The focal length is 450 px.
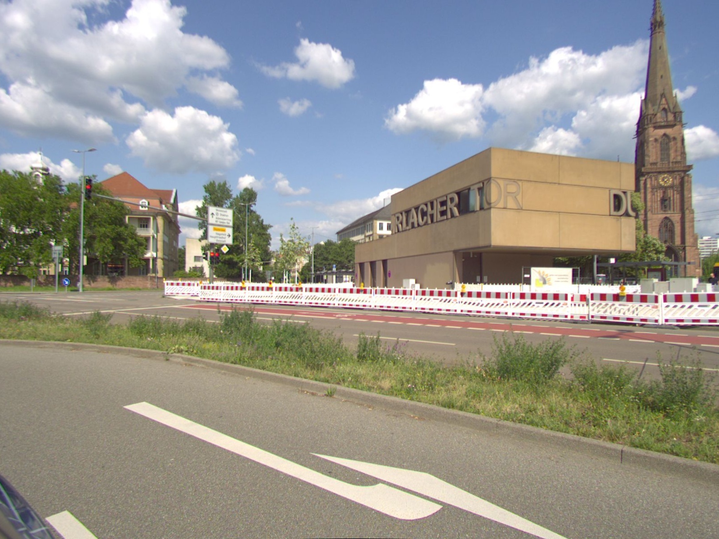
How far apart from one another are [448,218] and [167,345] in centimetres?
1963

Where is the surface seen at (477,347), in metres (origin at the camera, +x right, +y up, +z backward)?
(2.61, -1.67, -9.89)

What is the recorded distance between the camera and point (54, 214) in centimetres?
7162

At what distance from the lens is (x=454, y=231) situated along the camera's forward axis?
24.8 m

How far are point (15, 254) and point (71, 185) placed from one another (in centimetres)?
1460

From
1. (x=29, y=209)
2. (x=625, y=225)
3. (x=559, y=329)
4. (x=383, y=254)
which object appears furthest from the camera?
(x=29, y=209)

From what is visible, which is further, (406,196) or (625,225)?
(406,196)

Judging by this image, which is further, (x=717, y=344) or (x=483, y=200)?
(x=483, y=200)

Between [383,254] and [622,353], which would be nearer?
[622,353]

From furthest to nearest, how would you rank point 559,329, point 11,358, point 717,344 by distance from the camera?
point 559,329 > point 717,344 > point 11,358

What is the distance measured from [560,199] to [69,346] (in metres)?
21.7

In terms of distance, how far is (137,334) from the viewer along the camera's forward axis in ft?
31.2

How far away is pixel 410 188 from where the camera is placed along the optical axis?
30286mm

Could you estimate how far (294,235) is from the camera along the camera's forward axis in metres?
33.4

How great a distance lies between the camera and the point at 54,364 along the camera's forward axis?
7.35m

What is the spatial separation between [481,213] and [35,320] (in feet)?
60.6

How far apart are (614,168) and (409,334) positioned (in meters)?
18.4

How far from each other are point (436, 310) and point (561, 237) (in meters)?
8.36

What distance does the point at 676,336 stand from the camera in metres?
11.4

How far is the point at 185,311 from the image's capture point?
20303 mm

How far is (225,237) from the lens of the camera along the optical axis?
30.1 metres

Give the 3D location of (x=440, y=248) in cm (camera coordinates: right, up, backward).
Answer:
(475, 121, -2628)

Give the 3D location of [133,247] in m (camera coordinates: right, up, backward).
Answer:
(-39.97, 3.77, -79.26)
